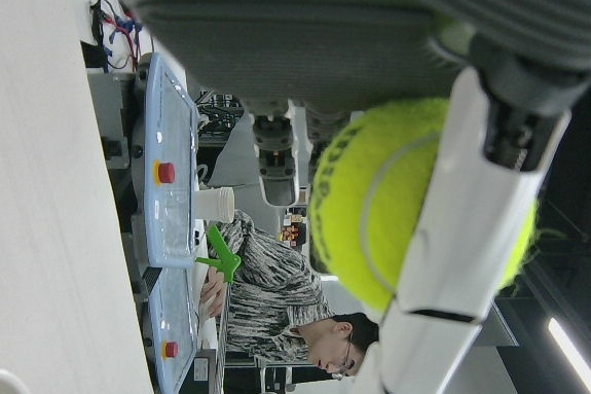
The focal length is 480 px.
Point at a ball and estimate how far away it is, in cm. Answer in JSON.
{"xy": [373, 175], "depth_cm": 10.0}
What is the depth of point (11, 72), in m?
0.356
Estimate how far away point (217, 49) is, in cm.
8.8
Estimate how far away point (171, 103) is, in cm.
72.0
